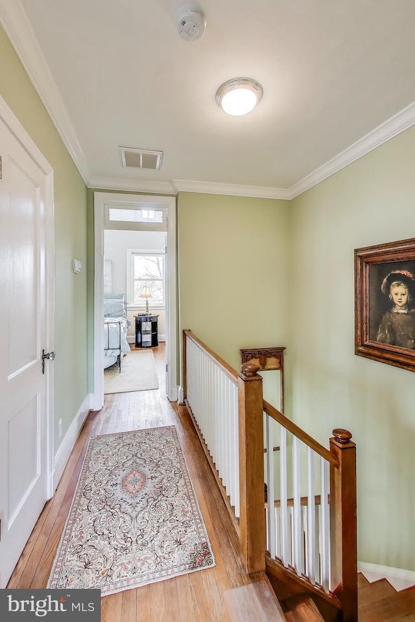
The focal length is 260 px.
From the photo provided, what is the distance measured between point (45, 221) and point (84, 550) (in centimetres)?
185

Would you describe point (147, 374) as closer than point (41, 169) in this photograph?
No

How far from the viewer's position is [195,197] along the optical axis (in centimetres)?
310

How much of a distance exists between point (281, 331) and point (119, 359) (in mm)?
2774

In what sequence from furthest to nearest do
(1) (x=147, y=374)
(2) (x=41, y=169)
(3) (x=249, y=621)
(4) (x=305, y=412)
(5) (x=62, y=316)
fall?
(1) (x=147, y=374) → (4) (x=305, y=412) → (5) (x=62, y=316) → (2) (x=41, y=169) → (3) (x=249, y=621)

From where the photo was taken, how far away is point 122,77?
5.11ft

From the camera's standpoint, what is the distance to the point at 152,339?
6.30 meters

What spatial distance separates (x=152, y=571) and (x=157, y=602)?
13cm

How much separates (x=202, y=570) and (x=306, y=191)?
11.2ft

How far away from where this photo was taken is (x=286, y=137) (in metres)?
2.17

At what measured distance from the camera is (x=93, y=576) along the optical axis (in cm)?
120

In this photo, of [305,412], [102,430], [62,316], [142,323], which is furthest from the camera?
[142,323]

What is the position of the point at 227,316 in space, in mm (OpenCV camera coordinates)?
(255, 65, 3223)

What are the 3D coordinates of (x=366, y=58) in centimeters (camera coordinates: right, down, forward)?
(88, -140, 143)

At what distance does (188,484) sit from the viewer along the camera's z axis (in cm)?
179

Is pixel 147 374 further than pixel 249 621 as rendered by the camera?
Yes

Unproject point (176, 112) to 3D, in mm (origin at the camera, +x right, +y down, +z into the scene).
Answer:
(-222, -1433, 1864)

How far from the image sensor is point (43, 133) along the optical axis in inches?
63.5

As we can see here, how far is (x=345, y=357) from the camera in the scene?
2521 millimetres

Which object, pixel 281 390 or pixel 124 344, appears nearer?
pixel 281 390

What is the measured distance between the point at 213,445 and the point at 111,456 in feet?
2.90

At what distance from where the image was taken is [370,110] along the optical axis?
1840mm

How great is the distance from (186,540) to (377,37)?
2.80 m
